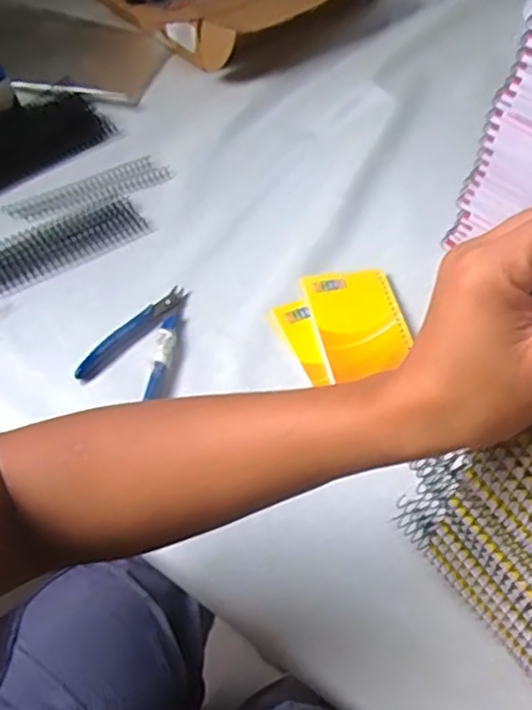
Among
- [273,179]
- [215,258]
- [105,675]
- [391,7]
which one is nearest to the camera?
[105,675]

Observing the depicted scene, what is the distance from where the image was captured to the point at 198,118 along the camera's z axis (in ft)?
2.392

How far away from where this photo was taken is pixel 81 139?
684 millimetres

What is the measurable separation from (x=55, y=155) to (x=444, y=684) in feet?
1.946

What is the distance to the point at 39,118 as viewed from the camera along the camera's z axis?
66.2 cm

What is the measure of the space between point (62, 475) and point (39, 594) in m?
0.335

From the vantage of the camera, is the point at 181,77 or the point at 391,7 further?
the point at 391,7

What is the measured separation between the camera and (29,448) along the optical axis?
1.050ft

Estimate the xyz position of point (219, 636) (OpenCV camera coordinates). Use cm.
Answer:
(-7.6, 47.1, 109.3)

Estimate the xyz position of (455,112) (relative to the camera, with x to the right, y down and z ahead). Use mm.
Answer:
(234, -298, 771)

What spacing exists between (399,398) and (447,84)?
0.666 m

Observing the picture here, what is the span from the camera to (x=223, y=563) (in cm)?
45.0

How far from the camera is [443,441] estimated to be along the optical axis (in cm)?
26.0

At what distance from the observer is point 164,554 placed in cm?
44.9

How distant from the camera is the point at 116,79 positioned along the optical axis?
0.796m

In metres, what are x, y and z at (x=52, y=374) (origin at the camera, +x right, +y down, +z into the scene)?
(-0.175, 0.016, 0.539)

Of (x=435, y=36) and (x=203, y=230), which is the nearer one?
(x=203, y=230)

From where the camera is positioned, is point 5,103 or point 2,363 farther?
point 5,103

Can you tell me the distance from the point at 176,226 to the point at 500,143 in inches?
12.07

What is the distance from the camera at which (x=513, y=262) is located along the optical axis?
232mm

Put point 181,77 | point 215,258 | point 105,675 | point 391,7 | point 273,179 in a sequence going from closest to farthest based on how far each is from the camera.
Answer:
point 105,675, point 215,258, point 273,179, point 181,77, point 391,7

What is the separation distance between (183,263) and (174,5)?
1.175 feet

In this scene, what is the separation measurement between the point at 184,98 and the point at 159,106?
3.3cm
